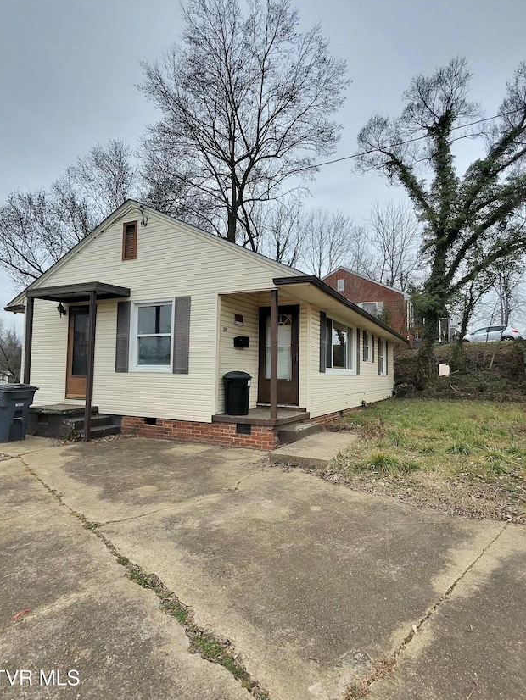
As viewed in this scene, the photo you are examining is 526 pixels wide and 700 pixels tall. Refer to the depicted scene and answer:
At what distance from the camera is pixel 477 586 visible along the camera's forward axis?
8.02ft

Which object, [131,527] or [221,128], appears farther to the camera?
[221,128]

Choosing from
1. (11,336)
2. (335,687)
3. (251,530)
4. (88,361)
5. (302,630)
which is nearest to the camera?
(335,687)

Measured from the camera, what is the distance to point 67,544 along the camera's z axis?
9.76ft

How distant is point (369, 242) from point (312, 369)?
24376 millimetres

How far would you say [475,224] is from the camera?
50.0 ft

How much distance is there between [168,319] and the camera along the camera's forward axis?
7730 mm

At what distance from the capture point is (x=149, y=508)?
376 centimetres

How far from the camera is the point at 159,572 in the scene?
8.35 ft

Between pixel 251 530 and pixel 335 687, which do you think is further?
pixel 251 530

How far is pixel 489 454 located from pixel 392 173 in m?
14.9

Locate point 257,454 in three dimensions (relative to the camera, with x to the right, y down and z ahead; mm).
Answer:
(-87, 1674, 6200)

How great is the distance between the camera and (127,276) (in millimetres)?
8188

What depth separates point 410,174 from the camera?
1657 centimetres

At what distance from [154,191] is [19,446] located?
13925 millimetres

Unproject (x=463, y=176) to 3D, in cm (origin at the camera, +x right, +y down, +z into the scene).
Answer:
(805, -695, 1560)

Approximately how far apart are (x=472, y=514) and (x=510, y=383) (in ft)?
43.0

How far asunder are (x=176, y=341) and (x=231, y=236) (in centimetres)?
1177

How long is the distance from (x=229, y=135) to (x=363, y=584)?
59.9ft

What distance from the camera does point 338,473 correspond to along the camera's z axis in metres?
4.99

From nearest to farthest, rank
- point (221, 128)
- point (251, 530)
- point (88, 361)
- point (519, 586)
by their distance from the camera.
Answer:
point (519, 586), point (251, 530), point (88, 361), point (221, 128)

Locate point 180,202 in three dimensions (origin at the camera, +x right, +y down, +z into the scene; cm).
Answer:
(-369, -660, 1732)
